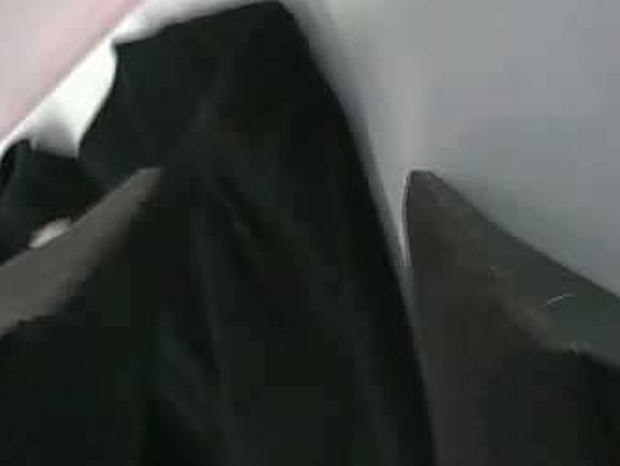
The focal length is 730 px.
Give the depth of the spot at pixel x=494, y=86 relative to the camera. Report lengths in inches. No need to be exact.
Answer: 6in.
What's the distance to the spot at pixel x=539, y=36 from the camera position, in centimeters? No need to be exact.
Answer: 15cm.
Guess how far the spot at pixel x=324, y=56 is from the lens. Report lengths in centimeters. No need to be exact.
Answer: 20cm.
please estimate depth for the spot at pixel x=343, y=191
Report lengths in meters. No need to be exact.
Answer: 0.20m.
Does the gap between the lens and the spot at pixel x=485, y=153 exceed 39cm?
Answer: No.
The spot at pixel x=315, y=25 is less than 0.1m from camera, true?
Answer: No.
